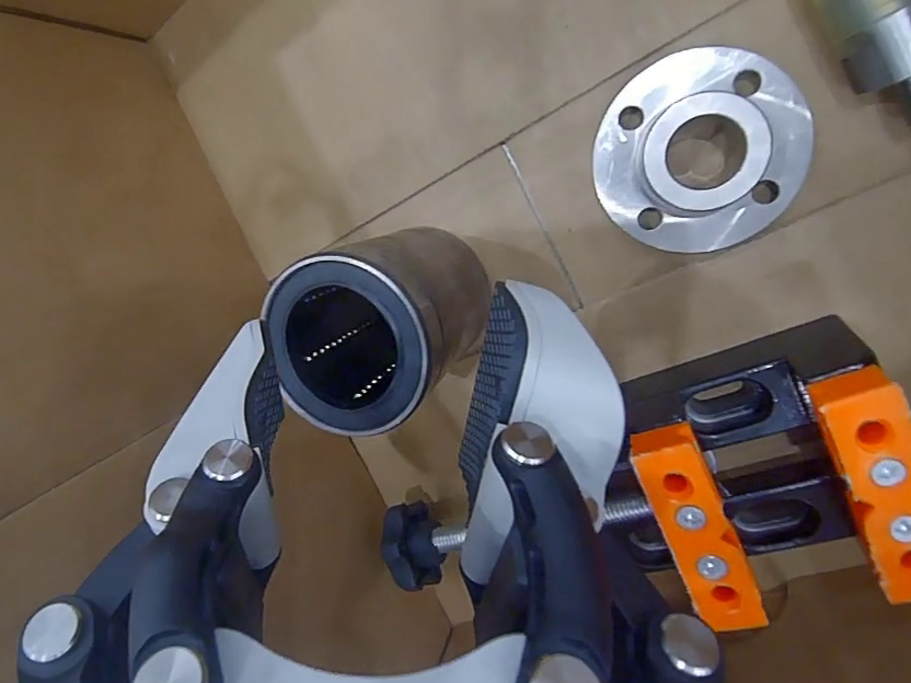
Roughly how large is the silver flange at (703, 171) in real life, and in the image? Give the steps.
Actual size: about 5.9 cm
Edges: (703, 47), (703, 252)
Apparent size = 252 - 47 = 205 px
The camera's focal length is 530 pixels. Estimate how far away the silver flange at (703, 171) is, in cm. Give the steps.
Distance = focal length * actual size / apparent size = 530 * 5.9 / 205 = 15.3 cm
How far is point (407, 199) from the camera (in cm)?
19.5
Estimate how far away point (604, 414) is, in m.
0.083
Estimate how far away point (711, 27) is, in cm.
14.6
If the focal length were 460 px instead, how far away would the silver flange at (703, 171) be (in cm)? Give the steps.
Distance = focal length * actual size / apparent size = 460 * 5.9 / 205 = 13.2 cm
